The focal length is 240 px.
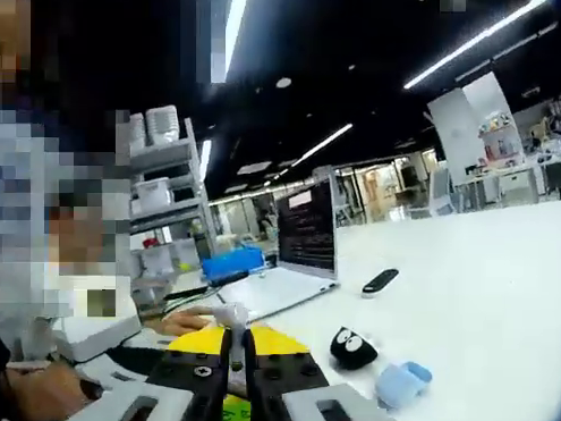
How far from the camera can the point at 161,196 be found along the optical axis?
6.360 feet

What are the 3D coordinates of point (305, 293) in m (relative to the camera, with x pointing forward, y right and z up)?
(0.530, 0.062, -0.190)

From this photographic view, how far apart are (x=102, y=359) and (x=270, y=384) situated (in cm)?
14.4

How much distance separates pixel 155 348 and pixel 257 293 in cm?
48.4

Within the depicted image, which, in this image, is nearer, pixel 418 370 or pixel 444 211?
pixel 418 370

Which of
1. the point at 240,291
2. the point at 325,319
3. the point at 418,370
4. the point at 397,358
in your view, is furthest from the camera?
the point at 240,291

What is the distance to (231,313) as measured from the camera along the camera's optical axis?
111 mm

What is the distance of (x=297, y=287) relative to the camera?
585mm

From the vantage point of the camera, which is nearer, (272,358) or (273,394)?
(273,394)

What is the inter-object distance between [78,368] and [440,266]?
0.621 m

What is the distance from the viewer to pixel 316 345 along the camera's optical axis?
12.52 inches

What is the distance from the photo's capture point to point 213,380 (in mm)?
58

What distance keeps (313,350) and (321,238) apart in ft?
1.078

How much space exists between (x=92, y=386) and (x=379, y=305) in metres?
0.428

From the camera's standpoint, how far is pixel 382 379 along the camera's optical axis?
0.180m

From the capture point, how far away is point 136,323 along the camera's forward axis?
0.516ft

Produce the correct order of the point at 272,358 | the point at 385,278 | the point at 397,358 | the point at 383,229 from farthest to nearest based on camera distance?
the point at 383,229 > the point at 385,278 > the point at 397,358 > the point at 272,358

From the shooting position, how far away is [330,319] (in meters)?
0.393

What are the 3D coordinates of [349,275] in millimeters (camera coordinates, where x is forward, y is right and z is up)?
(609, 190, -170)

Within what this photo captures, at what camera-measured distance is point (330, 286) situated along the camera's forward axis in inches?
20.96

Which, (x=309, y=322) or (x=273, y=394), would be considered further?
(x=309, y=322)

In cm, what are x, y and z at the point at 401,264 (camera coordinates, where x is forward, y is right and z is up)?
(55.2, 31.8, -13.6)

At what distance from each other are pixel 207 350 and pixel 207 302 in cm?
63.7
